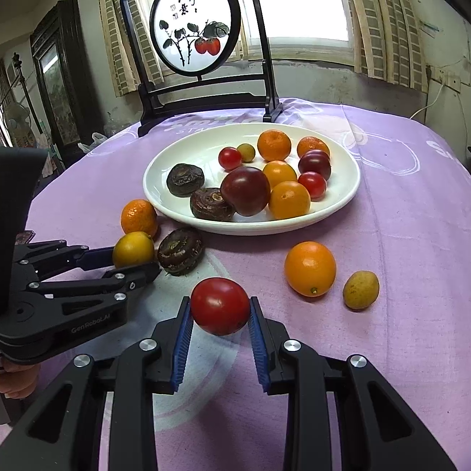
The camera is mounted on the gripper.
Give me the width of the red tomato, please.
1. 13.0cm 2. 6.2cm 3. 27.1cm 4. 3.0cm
4
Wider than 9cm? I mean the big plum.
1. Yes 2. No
2
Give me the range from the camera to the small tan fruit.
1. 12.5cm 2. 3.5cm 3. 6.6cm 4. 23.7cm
1
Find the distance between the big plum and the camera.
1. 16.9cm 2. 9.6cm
1
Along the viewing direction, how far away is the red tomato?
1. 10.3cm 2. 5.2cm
1
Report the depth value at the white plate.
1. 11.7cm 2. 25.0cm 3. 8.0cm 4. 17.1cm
4
